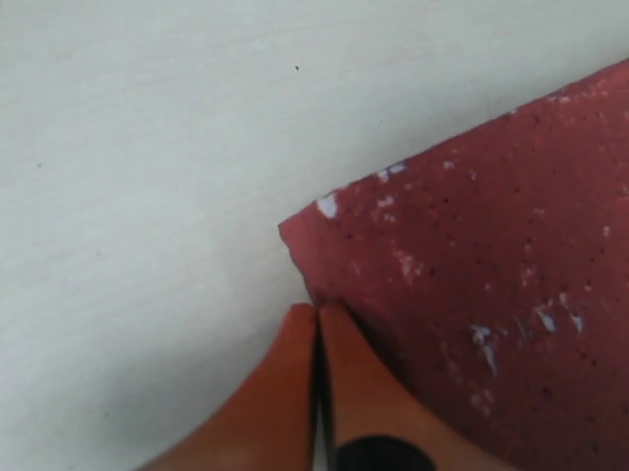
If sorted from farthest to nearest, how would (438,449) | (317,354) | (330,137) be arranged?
(330,137)
(317,354)
(438,449)

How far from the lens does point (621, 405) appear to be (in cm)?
11.6

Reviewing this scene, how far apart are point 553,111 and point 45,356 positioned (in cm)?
14.7

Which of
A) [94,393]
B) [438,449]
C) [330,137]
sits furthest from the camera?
[330,137]

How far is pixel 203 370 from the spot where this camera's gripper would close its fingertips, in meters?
0.04

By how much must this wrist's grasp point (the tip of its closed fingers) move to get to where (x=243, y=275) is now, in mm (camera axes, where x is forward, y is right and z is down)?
(23, -22, -14)

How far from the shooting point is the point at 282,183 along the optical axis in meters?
0.15

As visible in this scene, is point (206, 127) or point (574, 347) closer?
point (574, 347)

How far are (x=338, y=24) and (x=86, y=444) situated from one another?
0.479 ft

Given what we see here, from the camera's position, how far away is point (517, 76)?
0.18 m

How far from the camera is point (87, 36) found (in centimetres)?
14.2

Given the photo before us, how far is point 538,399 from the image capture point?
0.367 feet

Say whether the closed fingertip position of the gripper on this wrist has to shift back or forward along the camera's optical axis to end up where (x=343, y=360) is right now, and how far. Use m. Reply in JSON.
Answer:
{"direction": "back", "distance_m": 0.032}

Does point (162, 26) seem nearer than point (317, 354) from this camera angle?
No

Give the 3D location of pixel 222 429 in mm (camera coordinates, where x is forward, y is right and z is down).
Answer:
(67, -12, 30)

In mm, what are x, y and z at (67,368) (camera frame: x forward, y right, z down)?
(126, -63, 40)

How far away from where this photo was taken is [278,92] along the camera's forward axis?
15.5 cm

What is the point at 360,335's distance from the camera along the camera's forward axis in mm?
98

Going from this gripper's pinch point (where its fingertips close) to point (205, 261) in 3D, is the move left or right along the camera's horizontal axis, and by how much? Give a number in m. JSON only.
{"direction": "left", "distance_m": 0.033}

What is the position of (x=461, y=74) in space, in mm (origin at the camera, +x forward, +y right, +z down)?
(176, 54, -51)

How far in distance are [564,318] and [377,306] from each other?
0.05m

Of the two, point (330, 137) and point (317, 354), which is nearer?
point (317, 354)

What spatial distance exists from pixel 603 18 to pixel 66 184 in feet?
0.70

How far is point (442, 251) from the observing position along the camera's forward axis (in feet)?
0.37

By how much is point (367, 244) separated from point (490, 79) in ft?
0.34

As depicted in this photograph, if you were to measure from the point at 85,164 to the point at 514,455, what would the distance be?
131mm

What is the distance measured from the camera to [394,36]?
17.1cm
